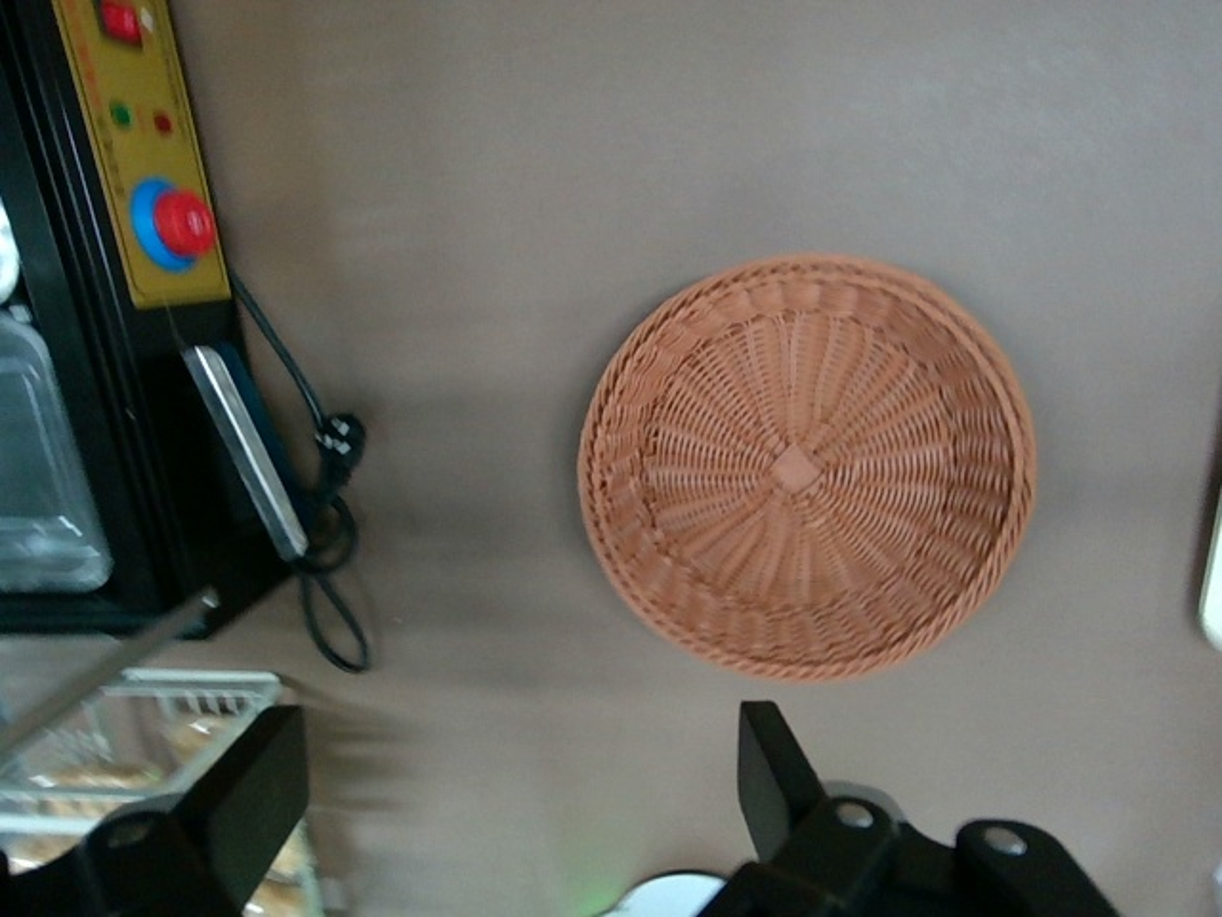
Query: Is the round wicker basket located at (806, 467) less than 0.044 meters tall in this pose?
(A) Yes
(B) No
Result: B
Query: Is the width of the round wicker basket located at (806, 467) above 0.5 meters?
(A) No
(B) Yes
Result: A
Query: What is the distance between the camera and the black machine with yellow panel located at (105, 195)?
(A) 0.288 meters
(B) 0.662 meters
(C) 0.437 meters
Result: C
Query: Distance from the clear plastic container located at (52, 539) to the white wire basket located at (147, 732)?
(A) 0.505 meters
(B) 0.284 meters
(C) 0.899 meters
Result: B
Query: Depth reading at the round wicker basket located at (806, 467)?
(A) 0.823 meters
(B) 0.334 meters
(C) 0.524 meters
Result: C
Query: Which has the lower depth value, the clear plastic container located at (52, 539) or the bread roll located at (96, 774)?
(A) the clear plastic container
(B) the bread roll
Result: A
